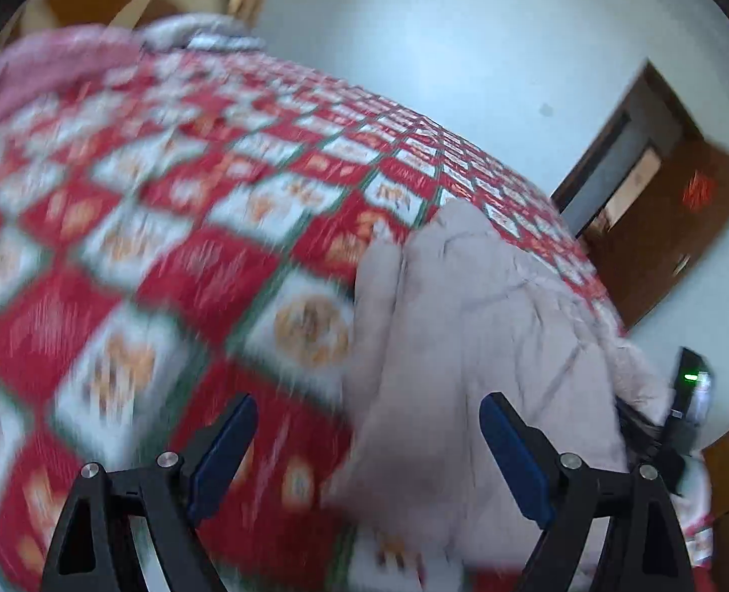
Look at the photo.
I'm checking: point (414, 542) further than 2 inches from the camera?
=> Yep
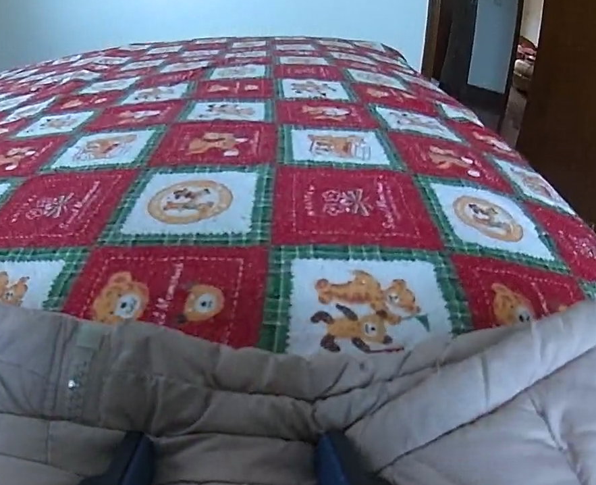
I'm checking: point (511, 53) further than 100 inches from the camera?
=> Yep
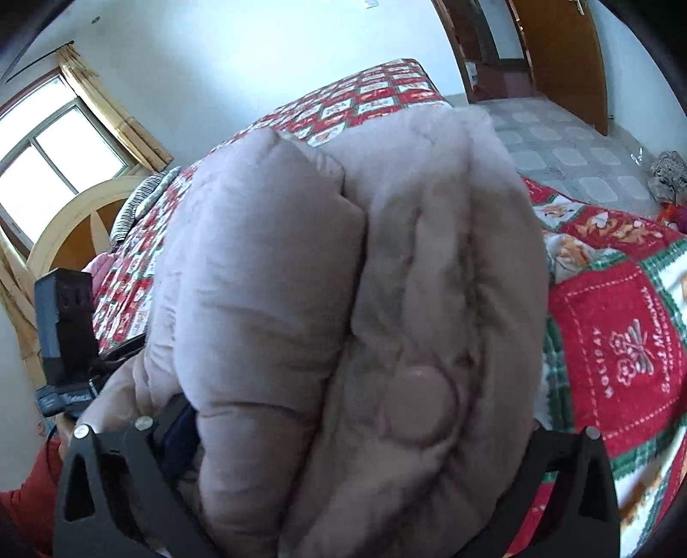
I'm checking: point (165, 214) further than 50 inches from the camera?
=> Nope
